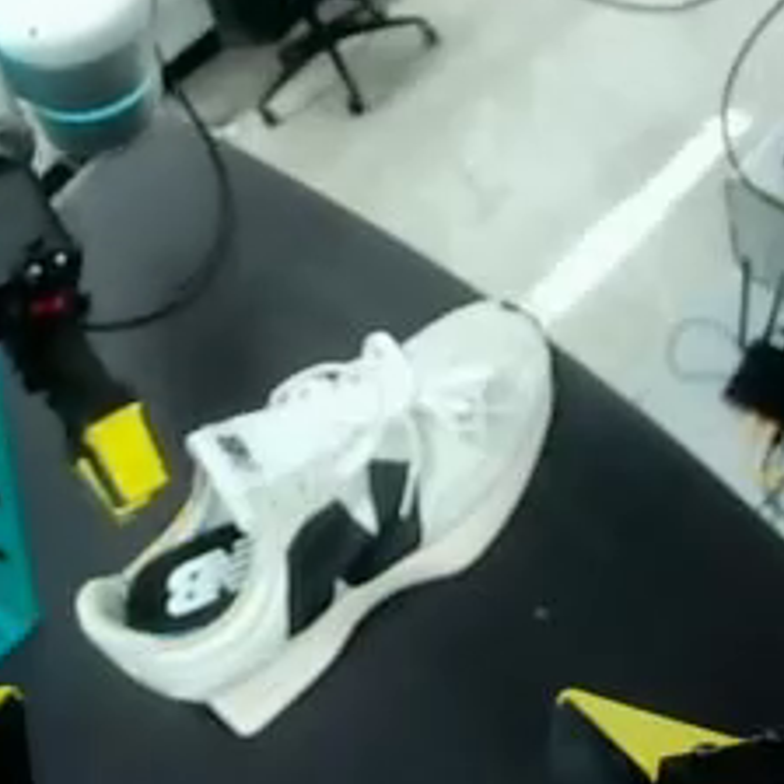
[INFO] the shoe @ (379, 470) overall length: 28.2 cm.
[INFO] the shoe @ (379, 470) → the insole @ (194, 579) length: 11.1 cm.
